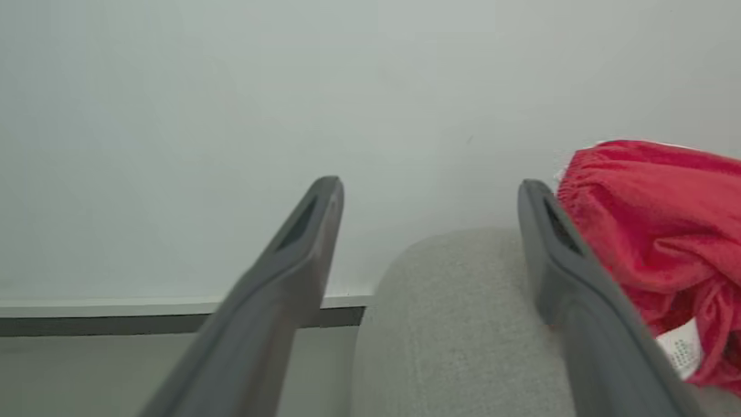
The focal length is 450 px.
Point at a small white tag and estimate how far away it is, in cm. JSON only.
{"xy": [681, 349], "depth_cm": 23.3}
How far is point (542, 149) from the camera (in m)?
0.671
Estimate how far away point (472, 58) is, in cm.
59.7
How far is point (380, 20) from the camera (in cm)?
56.0
